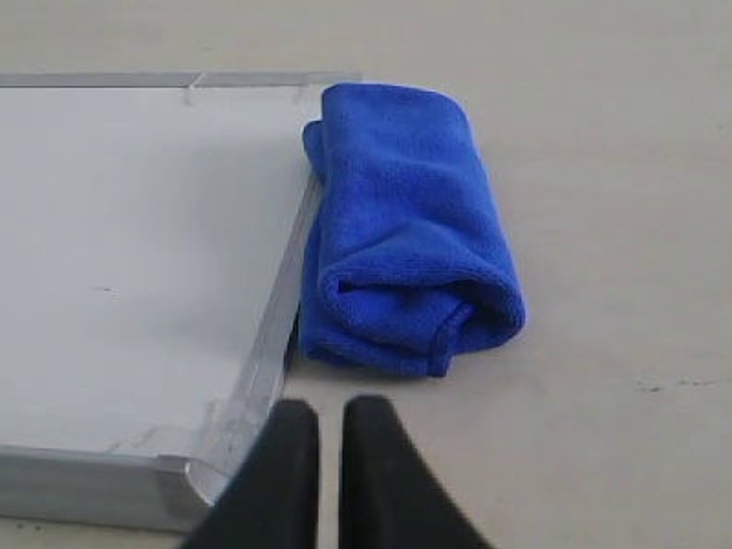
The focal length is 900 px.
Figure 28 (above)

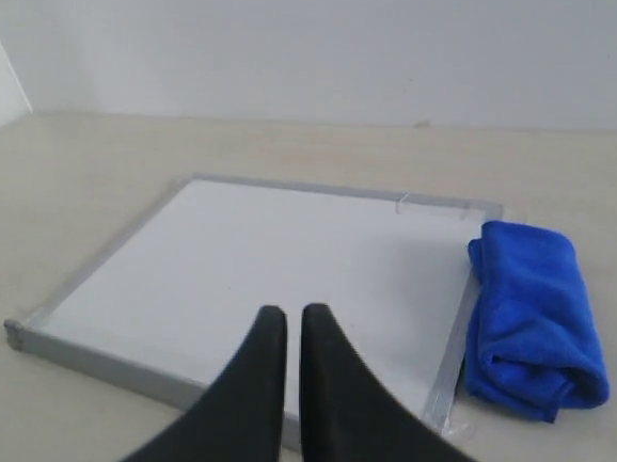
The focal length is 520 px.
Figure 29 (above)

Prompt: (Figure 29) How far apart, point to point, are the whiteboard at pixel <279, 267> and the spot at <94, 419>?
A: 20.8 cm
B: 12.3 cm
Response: A

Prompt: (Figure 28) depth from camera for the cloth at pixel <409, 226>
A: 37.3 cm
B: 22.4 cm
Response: A

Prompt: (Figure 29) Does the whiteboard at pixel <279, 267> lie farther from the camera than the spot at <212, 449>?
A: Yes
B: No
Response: A

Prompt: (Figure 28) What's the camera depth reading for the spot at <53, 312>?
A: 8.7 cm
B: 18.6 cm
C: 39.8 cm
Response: C

